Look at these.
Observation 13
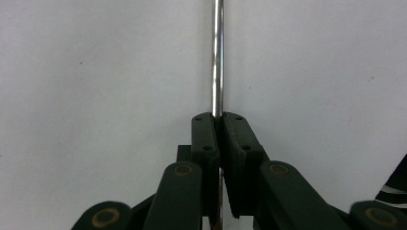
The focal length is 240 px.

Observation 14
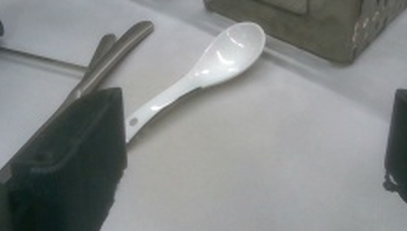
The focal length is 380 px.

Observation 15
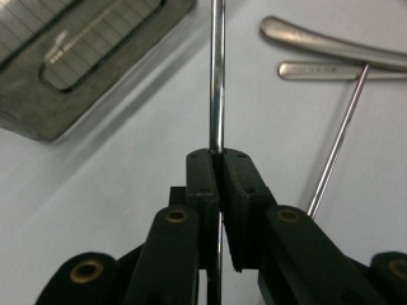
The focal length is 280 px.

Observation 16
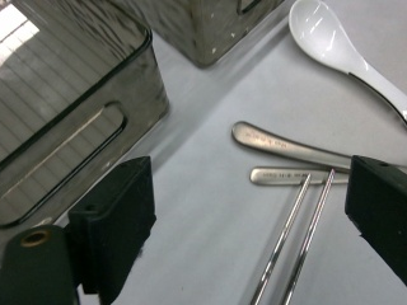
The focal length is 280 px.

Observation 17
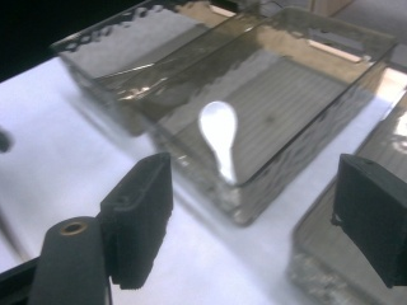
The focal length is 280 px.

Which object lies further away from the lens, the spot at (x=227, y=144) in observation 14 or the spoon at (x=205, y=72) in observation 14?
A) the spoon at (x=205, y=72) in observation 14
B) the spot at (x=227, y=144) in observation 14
A)

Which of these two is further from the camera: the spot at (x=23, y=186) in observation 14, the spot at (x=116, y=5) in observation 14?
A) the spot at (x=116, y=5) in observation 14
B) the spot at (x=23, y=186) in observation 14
A)

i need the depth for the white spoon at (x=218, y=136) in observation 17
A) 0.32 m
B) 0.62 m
A)

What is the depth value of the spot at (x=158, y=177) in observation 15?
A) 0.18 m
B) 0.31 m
A)

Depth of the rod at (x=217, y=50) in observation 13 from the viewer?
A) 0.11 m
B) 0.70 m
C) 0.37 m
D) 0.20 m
A)

